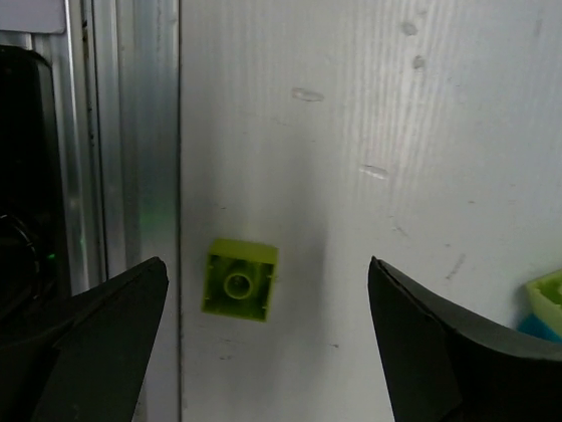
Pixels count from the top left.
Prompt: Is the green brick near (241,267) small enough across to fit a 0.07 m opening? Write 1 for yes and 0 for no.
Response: 1

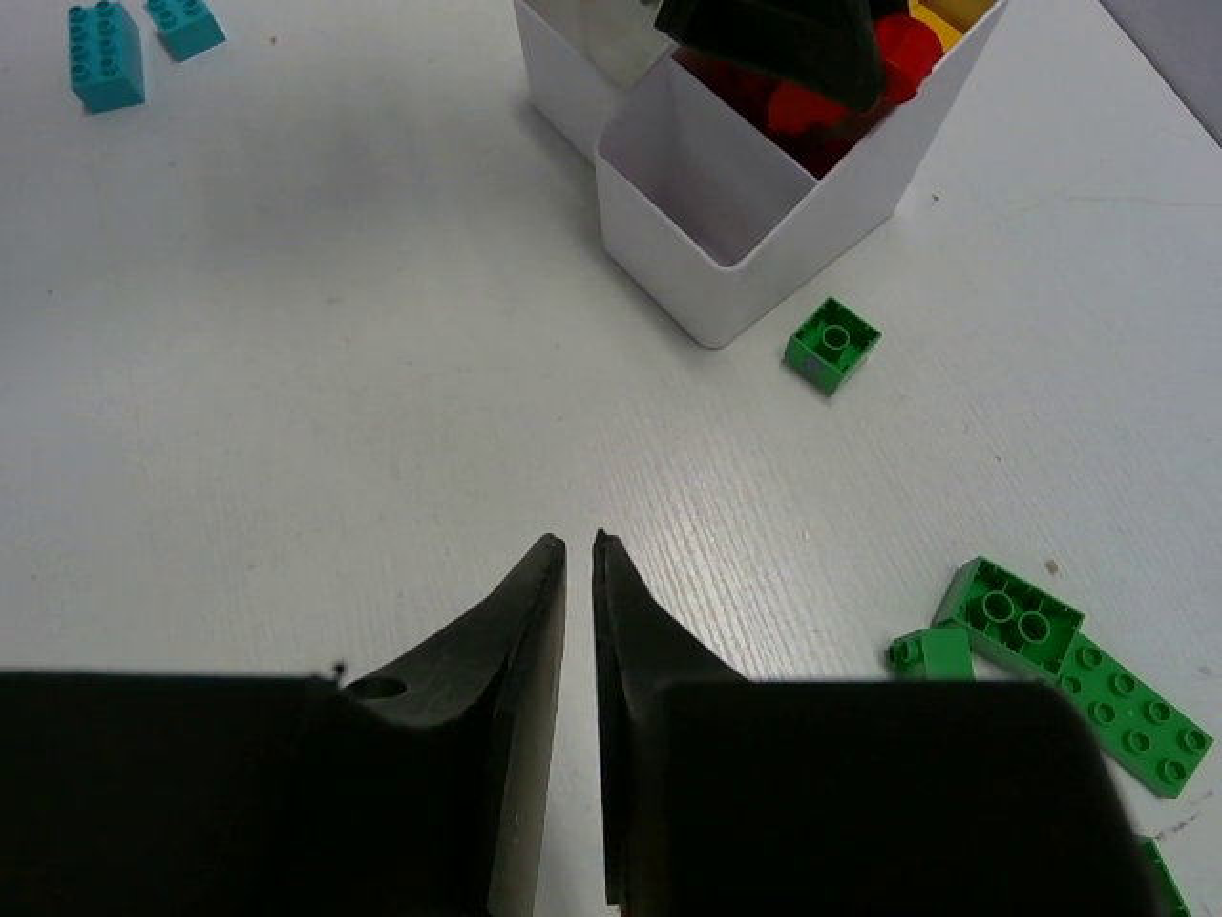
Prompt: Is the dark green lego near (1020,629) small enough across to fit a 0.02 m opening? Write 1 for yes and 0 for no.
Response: 0

